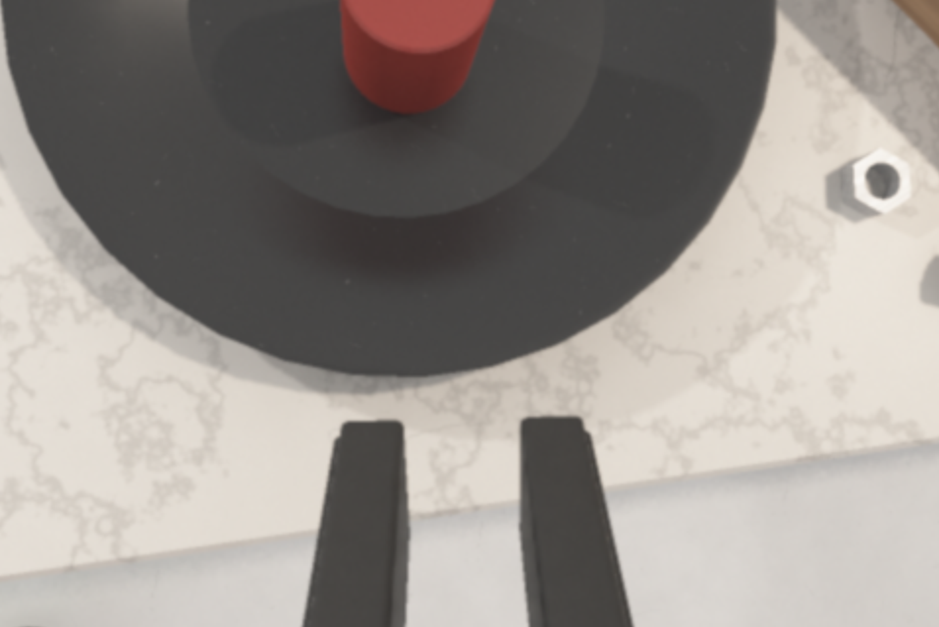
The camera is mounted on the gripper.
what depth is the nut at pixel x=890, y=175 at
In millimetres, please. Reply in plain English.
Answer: That's 284 mm.
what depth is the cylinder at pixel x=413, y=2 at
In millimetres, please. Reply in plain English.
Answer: That's 221 mm.
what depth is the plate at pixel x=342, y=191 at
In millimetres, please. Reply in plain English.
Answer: That's 270 mm.
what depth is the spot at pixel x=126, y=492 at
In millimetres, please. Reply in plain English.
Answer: That's 264 mm.
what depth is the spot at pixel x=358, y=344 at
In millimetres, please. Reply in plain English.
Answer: That's 254 mm.
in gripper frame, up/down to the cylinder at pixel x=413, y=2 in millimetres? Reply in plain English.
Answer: 7 mm up in the wrist view.
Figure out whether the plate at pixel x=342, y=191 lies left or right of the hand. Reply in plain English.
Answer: I'd say left.
